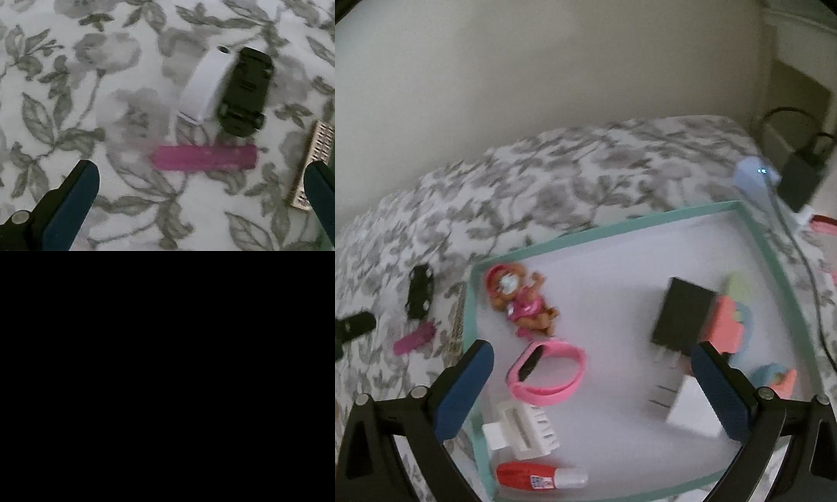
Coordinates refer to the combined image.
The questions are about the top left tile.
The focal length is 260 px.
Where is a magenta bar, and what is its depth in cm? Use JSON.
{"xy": [205, 157], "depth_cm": 19.7}
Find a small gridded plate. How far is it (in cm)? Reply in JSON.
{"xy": [321, 142], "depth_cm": 20.3}
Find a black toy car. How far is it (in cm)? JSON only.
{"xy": [245, 92], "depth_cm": 20.6}
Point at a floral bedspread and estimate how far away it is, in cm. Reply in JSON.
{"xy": [74, 54], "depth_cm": 22.7}
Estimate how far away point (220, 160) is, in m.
0.197
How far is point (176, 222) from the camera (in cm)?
18.4
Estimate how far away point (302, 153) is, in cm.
21.3
